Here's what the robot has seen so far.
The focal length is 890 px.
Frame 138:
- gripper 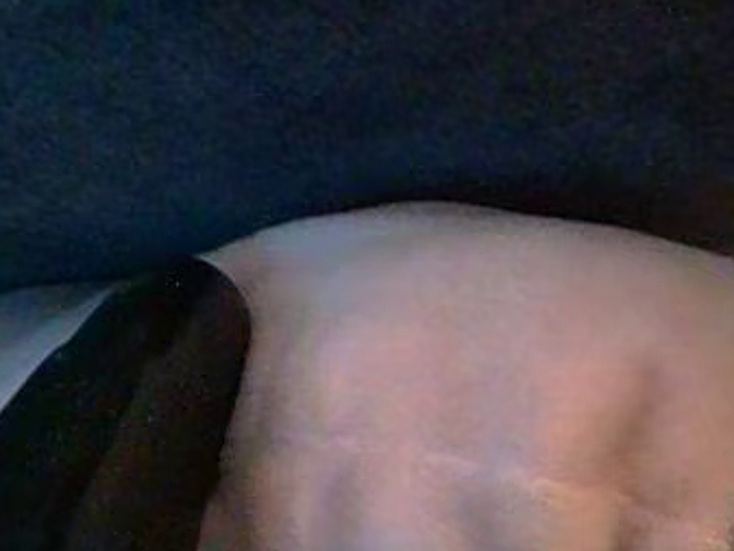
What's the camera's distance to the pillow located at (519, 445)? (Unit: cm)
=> 7.8
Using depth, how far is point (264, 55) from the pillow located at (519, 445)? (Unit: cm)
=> 4.2
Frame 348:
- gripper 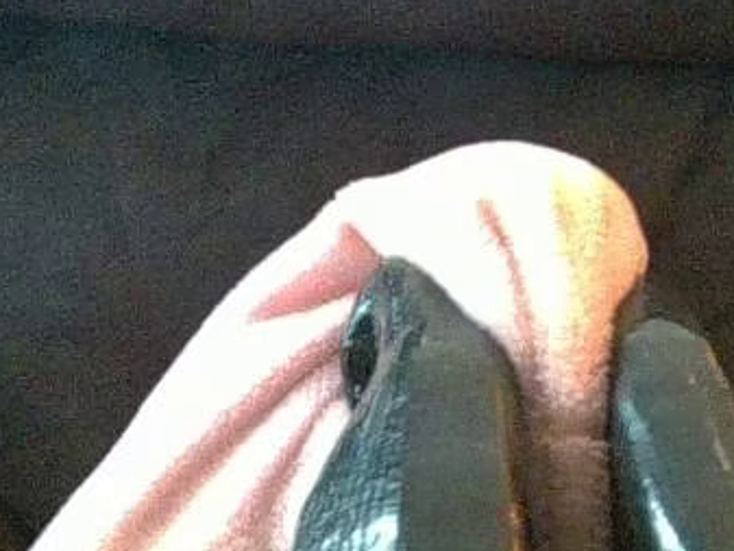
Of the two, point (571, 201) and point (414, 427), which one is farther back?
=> point (571, 201)
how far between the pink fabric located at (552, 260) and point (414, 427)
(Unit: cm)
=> 2.5
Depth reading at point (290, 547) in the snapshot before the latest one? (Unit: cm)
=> 8.5
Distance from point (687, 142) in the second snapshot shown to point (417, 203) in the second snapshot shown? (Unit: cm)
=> 38.7
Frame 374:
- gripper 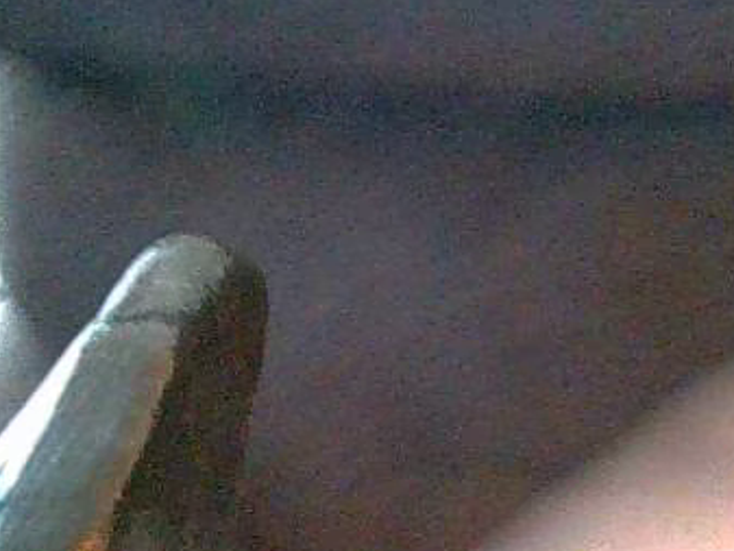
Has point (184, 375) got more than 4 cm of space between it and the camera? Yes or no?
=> yes
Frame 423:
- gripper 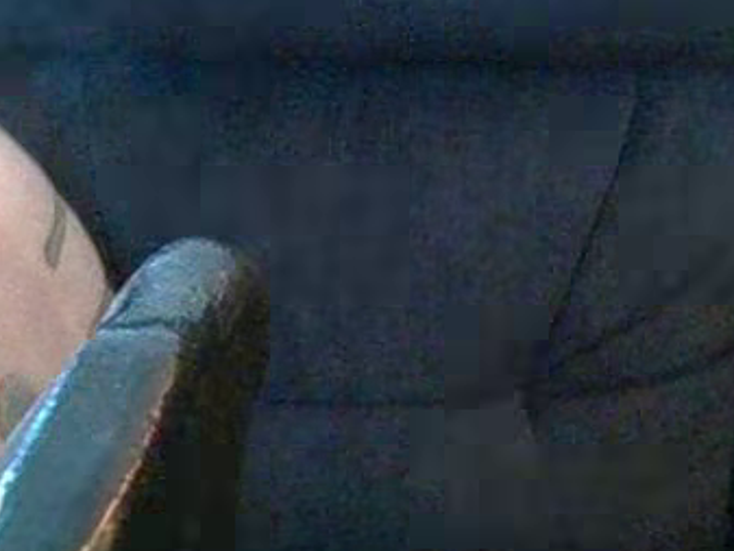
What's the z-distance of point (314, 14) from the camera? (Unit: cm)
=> 45.5
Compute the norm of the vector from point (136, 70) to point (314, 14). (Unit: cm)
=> 10.5
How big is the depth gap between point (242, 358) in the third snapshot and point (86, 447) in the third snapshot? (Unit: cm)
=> 2.4
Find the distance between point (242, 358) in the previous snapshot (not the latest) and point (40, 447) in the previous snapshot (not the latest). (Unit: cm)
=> 2.6
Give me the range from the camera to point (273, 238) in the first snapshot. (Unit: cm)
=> 10.5
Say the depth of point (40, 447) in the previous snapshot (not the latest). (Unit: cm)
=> 6.2
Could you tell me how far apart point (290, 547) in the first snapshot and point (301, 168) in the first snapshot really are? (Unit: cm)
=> 4.2
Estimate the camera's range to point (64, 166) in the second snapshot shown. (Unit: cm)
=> 45.6
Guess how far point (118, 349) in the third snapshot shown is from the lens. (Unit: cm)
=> 7.0
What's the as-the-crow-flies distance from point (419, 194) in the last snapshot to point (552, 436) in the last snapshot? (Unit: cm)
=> 16.4
